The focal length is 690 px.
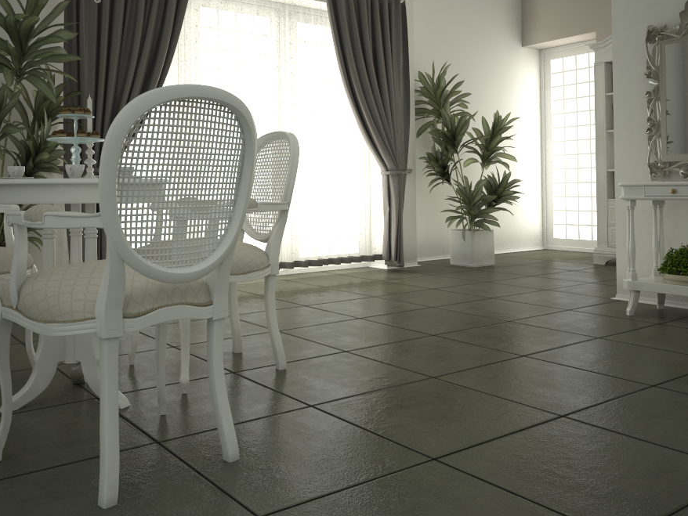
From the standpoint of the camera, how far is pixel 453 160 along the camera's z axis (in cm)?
718

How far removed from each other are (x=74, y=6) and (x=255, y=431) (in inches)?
142

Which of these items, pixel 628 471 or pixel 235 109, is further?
pixel 628 471

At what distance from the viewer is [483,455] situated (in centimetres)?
212

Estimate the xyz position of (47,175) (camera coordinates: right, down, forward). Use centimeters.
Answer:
(-210, -58, 479)

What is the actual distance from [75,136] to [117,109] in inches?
94.4

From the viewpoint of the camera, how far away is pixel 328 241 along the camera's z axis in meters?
6.25

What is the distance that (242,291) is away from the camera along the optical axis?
17.6 ft

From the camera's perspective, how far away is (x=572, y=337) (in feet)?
12.1

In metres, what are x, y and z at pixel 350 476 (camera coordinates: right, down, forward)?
(0.02, 0.59, 1.97)

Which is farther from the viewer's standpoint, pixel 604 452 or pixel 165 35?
pixel 165 35

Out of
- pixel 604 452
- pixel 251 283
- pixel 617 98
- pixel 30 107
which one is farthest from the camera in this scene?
pixel 251 283

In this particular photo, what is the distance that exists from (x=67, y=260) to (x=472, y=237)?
377 centimetres

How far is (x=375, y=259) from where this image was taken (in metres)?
6.68

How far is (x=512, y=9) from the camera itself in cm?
818

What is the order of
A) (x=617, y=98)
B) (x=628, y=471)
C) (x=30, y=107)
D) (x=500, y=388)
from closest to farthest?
1. (x=628, y=471)
2. (x=500, y=388)
3. (x=30, y=107)
4. (x=617, y=98)

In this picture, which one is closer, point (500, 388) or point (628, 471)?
point (628, 471)

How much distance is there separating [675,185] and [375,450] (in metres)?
3.06

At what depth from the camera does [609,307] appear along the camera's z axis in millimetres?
4588

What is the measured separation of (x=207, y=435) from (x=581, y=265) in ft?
17.8

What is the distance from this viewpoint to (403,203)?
271 inches

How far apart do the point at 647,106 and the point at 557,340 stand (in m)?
1.92

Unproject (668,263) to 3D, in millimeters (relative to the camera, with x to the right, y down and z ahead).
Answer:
(1885, 25, 4112)
